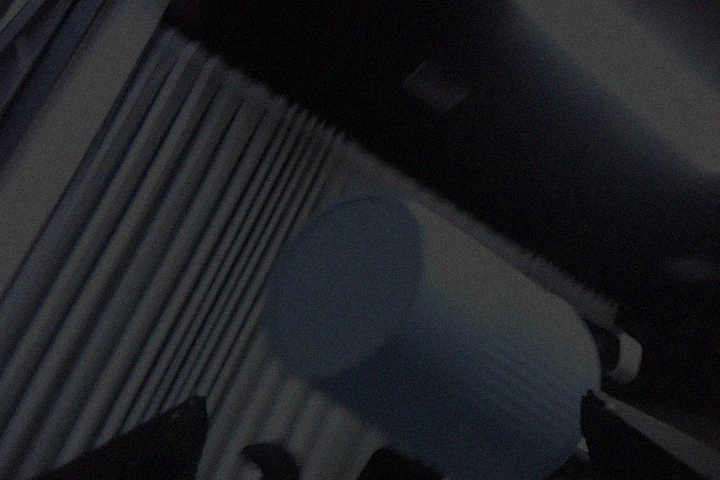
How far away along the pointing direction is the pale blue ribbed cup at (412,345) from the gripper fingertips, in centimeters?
approximately 1 cm
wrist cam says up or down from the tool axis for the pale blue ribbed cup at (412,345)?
up
